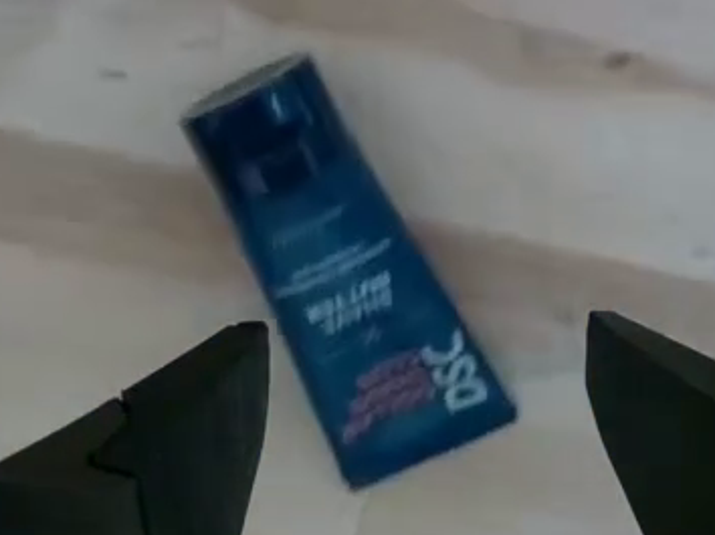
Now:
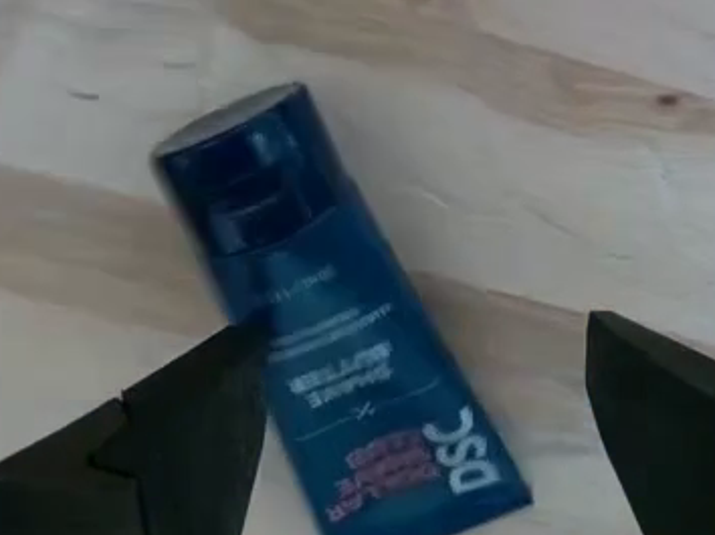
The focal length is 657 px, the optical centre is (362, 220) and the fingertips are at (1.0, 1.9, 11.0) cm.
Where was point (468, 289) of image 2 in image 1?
[455, 227]
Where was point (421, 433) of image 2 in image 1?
[419, 355]
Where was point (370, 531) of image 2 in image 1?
[377, 448]
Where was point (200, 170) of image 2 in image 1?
[226, 130]
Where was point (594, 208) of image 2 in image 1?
[562, 155]
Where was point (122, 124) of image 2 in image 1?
[146, 96]
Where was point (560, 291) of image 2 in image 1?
[537, 228]
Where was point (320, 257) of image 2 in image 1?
[329, 200]
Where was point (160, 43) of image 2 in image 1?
[178, 25]
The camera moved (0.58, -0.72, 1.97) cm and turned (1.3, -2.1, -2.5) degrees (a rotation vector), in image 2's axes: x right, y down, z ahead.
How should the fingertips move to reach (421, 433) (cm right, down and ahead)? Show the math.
Same point in image 1: (419, 355)
Lens distortion: small
Corrected for the turn = (419, 355) rotated by (-1.3, 2.1, 2.5) degrees = (437, 374)
Parallax in y = 374 - 433 = -59 px
Pixels from centre = 374 - 220 = 154 px
Depth = (focal length × move down - pixels from centre × move ahead) / parallax = (657 × (-0.72) - 154 × 1.97) / (-59) = (-473.04 - 303.38) / (-59) = -776.42 / (-59) = 13.2 cm
Right of the camera = (x - centre x) × depth / focal length = (421 - 362) × 13.2 / 657 = 1.2 cm
Down from the camera = (y - centre y) × depth / focal length = (433 - 220) × 13.2 / 657 = 4.3 cm
From the fingertips = (right, down, depth) - fingertips = (1.2, 4.3, 13.2) - (1.0, 1.9, 11.0) = (0.2, 2.4, 2.2) cm
Between the fingers? no
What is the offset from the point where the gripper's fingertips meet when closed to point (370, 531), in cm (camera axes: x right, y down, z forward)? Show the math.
Same point in image 1: (377, 448)
Lens distortion: small
Corrected for the turn = (377, 448) rotated by (-1.3, 2.1, 2.5) degrees = (391, 466)
Parallax in y = 466 - 531 = -65 px
Pixels from centre = 466 - 220 = 246 px
Depth = (focal length × move down - pixels from centre × move ahead) / parallax = (657 × (-0.72) - 246 × 1.97) / (-65) = (-473.04 - 484.62) / (-65) = -957.66 / (-65) = 14.7 cm
Right of the camera = (x - centre x) × depth / focal length = (370 - 362) × 14.7 / 657 = 0.2 cm
Down from the camera = (y - centre y) × depth / focal length = (531 - 220) × 14.7 / 657 = 7.0 cm
From the fingertips = (right, down, depth) - fingertips = (0.2, 7.0, 14.7) - (1.0, 1.9, 11.0) = (-0.8, 5.1, 3.7) cm
Between the fingers? no
